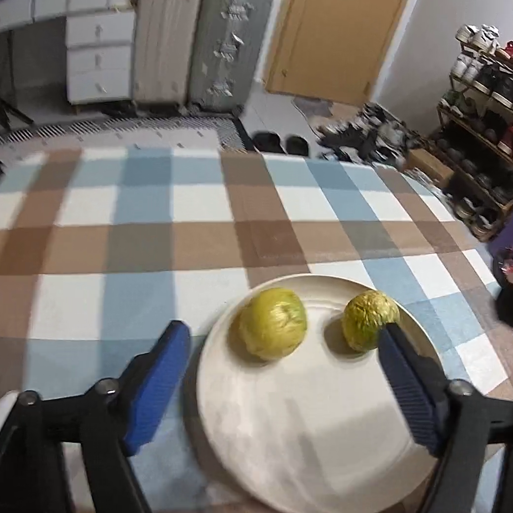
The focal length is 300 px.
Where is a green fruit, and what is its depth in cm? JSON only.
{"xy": [273, 322], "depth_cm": 18.8}
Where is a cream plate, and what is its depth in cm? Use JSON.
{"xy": [312, 431], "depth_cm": 18.2}
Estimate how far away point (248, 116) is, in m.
1.64
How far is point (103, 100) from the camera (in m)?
1.25
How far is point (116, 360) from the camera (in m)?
0.18
